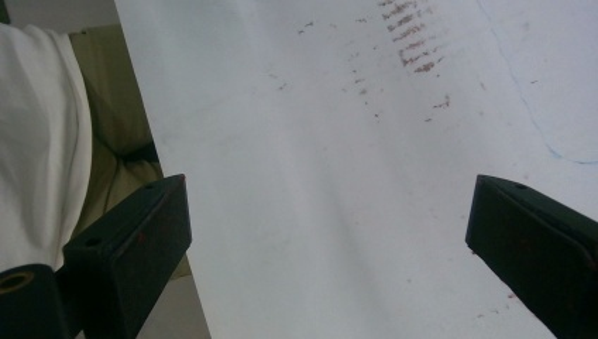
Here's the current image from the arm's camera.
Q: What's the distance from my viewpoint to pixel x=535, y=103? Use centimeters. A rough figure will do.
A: 24
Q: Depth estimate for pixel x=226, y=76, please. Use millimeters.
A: 269
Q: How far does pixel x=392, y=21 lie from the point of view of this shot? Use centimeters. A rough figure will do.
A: 26
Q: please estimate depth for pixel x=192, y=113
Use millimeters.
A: 269
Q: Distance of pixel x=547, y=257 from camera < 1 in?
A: no
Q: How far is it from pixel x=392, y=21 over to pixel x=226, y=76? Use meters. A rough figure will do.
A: 0.15
